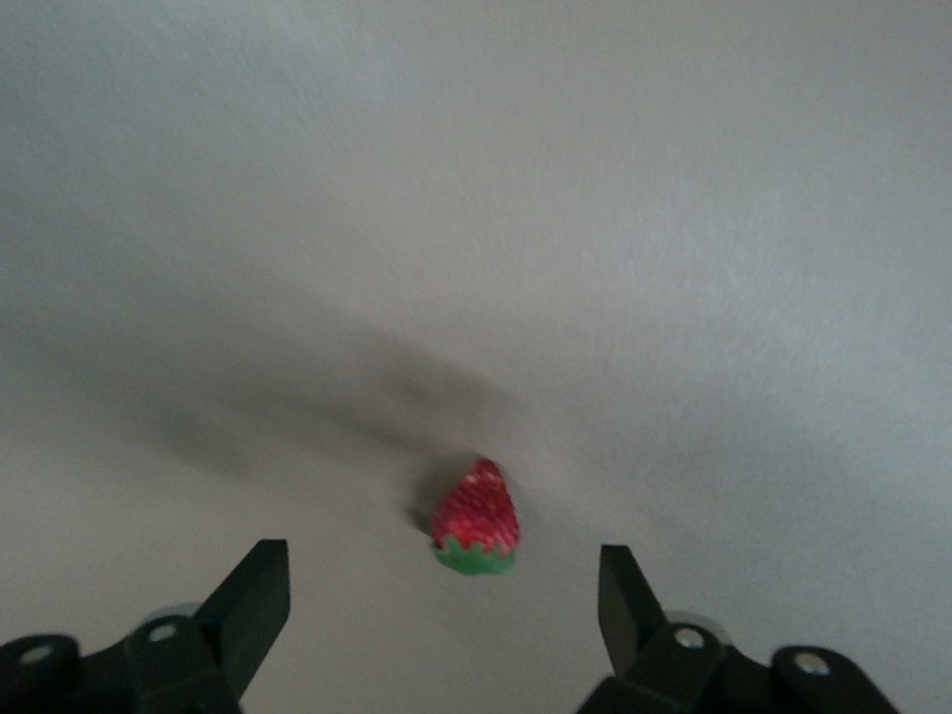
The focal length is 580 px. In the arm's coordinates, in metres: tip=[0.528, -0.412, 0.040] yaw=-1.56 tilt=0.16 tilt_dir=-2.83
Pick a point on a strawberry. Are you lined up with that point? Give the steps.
Strawberry: pixel (473, 527)
Going straight down, the gripper lands at: (445, 545)
Error right in the image ≈ 0.009 m
Error up in the image ≈ 0.006 m
Image right, in the arm's axes = (cos(yaw), sin(yaw)) = (cos(-1.56), sin(-1.56)) = (0.011, -1.000)
Image up, in the arm's axes = (-sin(yaw), cos(yaw)) = (1.000, 0.011)
Move = error right × image right + error up × image up = 0.009 × (0.011, -1.000) + 0.006 × (1.000, 0.011) = (0.006, -0.009) m
Target = tip + move = (0.528, -0.412) + (0.006, -0.009) = (0.534, -0.421) m
Length of the move = √(0.006² + (-0.009)²) = 0.011 m
Lined up (within 0.02 m)? 0.011 < 0.02, so yes
